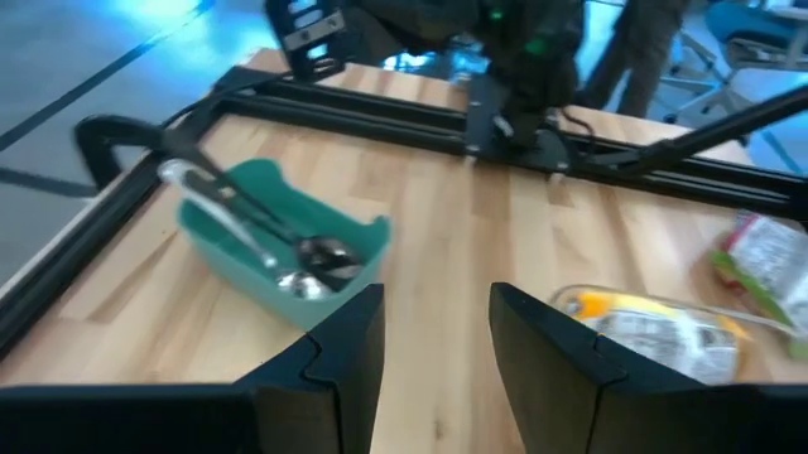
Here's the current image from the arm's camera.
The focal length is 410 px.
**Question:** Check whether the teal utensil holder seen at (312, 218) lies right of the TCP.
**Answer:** no

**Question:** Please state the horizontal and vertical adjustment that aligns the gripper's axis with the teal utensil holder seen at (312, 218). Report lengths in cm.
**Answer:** 9.7 left, 6.1 down

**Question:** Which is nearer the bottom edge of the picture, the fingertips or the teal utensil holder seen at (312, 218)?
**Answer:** the fingertips

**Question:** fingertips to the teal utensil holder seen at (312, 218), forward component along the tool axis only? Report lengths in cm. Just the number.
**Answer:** 25.7

